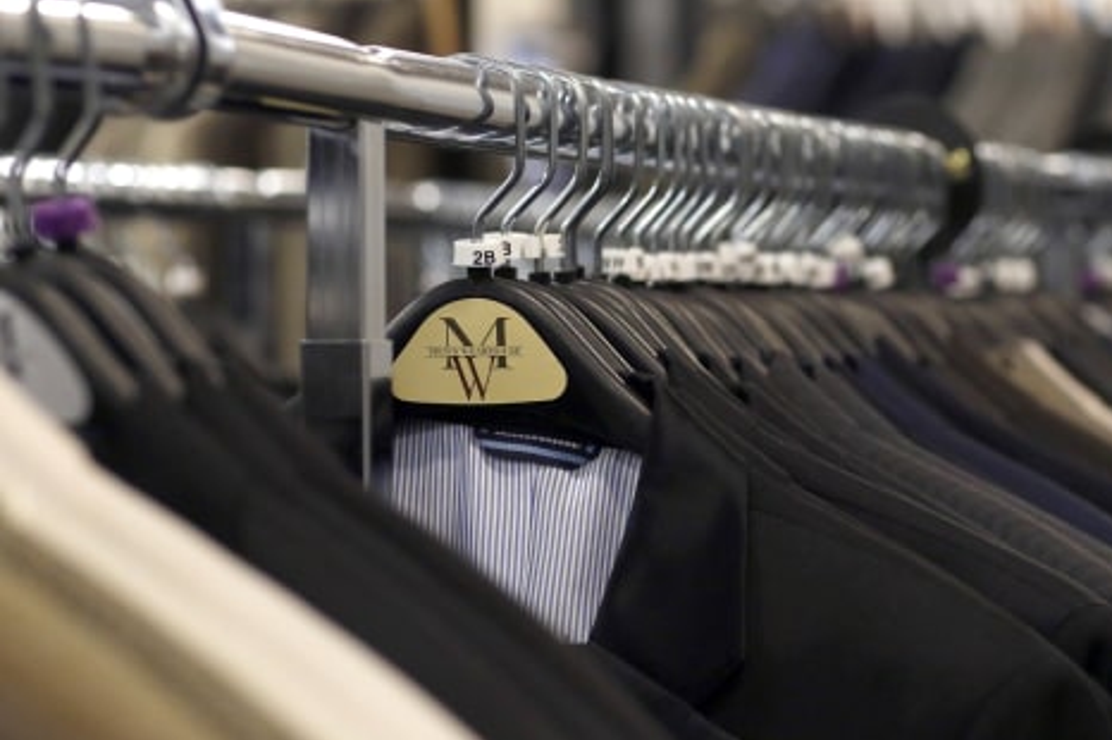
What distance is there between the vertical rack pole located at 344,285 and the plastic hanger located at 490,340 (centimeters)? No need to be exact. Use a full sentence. The straight-line distance between the vertical rack pole located at 344,285 and the plastic hanger located at 490,340 is 8 cm.
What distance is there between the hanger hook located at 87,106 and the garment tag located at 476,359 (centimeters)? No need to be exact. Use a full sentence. The straight-line distance between the hanger hook located at 87,106 and the garment tag located at 476,359 is 37 cm.
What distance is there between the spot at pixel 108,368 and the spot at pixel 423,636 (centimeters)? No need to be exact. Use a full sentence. The straight-line distance between the spot at pixel 108,368 and the spot at pixel 423,636 is 18 cm.
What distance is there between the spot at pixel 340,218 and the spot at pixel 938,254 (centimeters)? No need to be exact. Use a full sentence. The straight-line distance between the spot at pixel 340,218 and the spot at pixel 938,254 is 78 cm.
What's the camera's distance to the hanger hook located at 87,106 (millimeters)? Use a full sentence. Looking through the camera, the hanger hook located at 87,106 is about 1682 mm away.
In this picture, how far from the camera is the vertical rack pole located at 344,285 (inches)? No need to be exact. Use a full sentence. The depth of the vertical rack pole located at 344,285 is 78 in.
